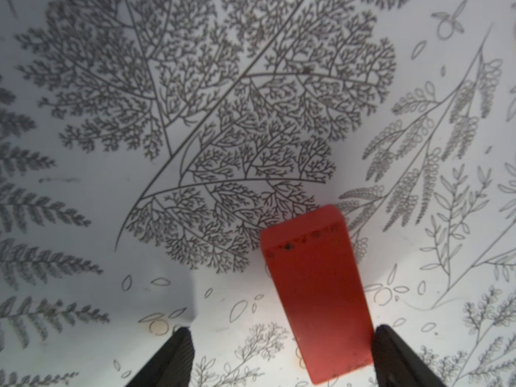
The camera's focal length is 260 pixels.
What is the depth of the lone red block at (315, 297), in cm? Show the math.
Real size ≈ 2.8 cm
Edge pixels: (284, 310), (360, 280)
Size in pixels = √((360 - 284)² + (310 - 280)²) = 82 px
Distance = focal length · real size / size in pixels = 260 · 2.8 / 82 = 8.9 cm
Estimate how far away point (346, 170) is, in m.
0.10
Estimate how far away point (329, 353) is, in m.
0.10
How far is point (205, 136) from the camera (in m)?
0.09
